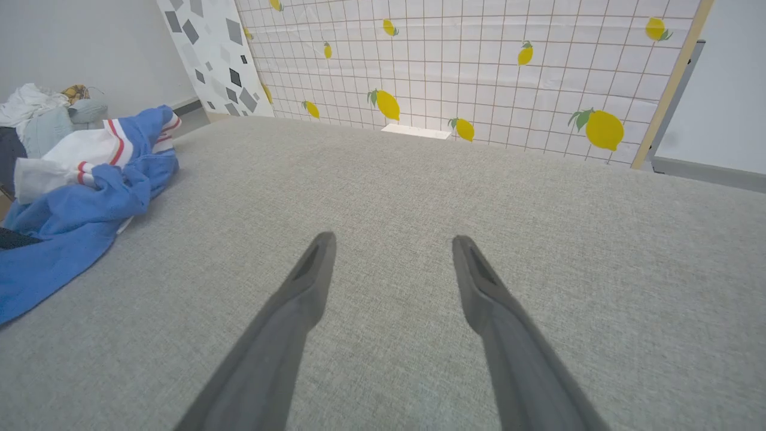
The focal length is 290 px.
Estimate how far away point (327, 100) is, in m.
0.98
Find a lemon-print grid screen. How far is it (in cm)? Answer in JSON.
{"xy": [479, 59], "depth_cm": 66.7}
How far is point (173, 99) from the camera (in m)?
1.61
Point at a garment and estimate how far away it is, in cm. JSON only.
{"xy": [77, 203], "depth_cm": 23.5}
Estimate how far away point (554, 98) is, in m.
0.63
